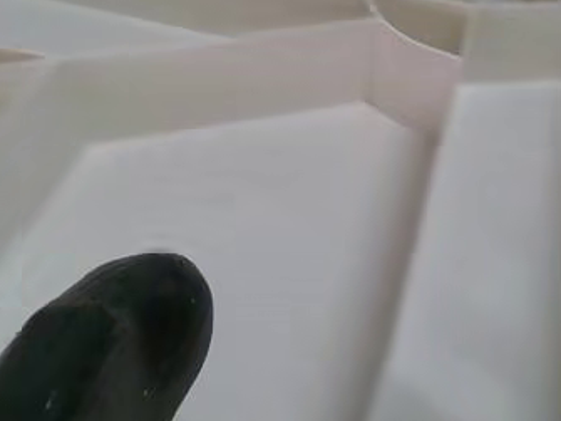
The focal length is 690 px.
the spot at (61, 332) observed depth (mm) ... 73
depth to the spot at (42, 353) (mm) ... 70
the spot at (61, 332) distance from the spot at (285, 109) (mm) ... 149
